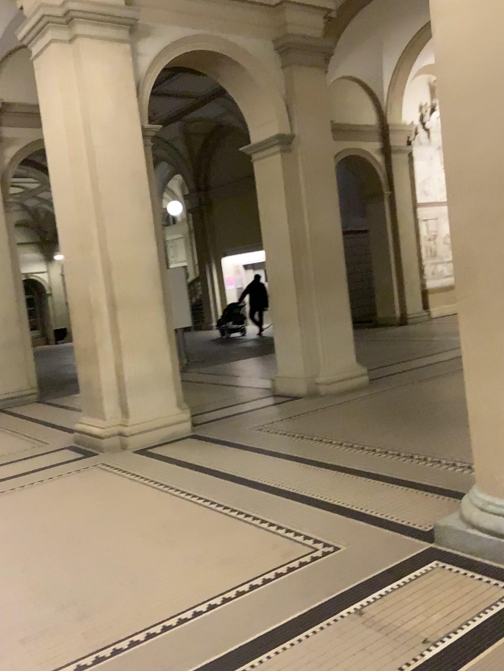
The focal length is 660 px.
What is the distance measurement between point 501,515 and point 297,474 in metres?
1.85

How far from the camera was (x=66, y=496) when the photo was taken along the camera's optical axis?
4.93 m

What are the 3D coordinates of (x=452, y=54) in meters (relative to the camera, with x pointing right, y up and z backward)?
(0.93, 1.31, -3.04)

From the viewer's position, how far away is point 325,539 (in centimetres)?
362

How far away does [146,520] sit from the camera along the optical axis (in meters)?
4.24

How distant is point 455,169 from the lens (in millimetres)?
3097

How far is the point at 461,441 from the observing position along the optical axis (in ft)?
16.3

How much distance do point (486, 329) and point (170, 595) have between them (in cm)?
197

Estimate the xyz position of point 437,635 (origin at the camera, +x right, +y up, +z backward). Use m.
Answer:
(0.71, -1.15, -2.56)

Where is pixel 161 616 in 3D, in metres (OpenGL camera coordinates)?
(-0.41, -1.27, -3.00)

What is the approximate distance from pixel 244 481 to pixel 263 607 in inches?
72.2

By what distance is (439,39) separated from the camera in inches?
120

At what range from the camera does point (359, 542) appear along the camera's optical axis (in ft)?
11.6

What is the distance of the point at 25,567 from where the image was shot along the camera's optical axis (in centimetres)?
372

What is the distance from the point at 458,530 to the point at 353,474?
4.52 feet

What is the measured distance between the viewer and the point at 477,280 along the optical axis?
10.1 feet
